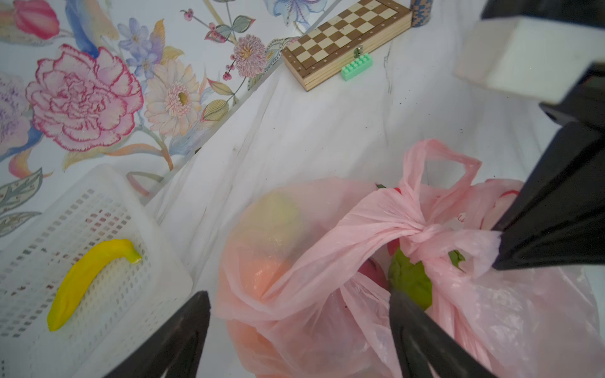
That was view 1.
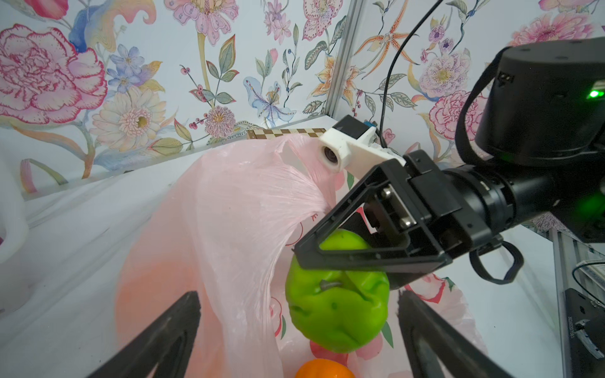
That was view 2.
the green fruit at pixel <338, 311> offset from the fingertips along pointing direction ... 1.3 cm.
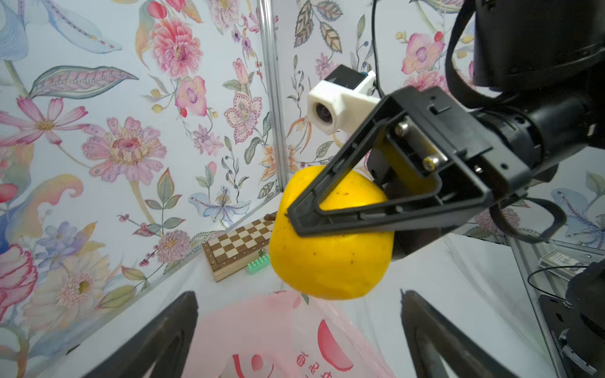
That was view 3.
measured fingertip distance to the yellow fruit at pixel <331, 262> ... 2.3 cm.
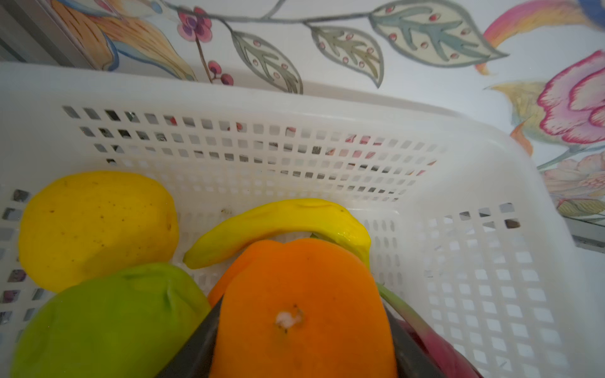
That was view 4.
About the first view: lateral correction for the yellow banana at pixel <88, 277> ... Left.
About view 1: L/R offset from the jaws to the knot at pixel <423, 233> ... Right by 7.9 cm.
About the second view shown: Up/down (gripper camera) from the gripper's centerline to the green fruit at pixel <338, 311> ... Down.
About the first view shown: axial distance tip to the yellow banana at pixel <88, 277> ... 18.5 cm.
